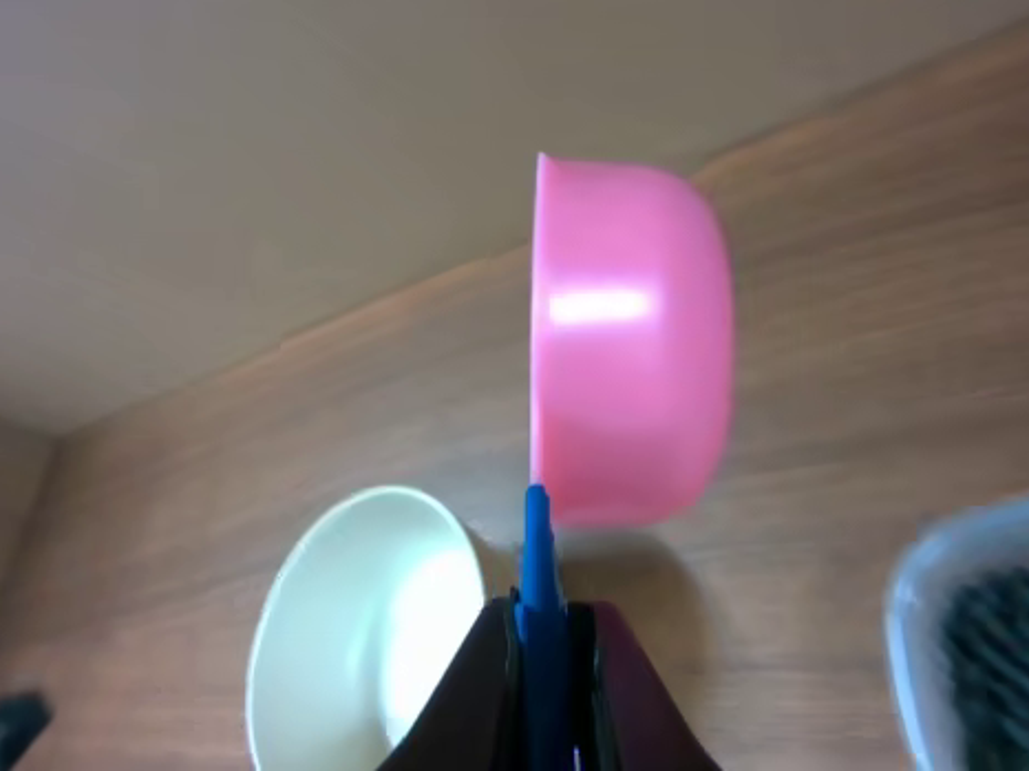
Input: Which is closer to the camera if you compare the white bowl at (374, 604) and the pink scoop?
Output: the pink scoop
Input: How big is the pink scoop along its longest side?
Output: ~0.060 metres
